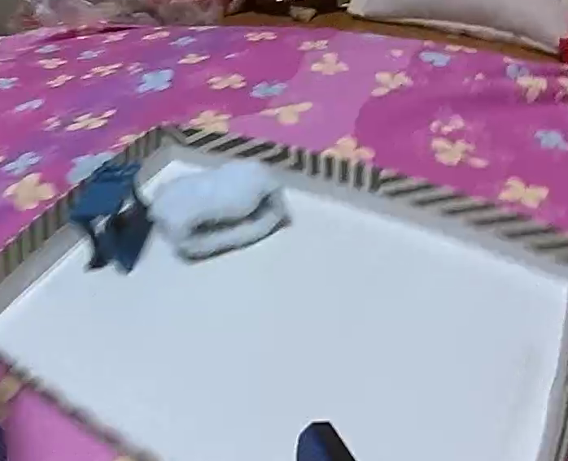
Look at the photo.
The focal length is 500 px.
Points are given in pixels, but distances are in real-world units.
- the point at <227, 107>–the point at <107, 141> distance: 12 centimeters.
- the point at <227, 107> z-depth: 49 centimeters.
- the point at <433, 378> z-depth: 24 centimeters.
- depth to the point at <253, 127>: 43 centimeters.
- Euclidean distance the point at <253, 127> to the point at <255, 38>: 29 centimeters.
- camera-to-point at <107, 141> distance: 45 centimeters.
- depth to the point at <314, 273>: 30 centimeters.
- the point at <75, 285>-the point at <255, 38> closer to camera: The point at <75, 285>.
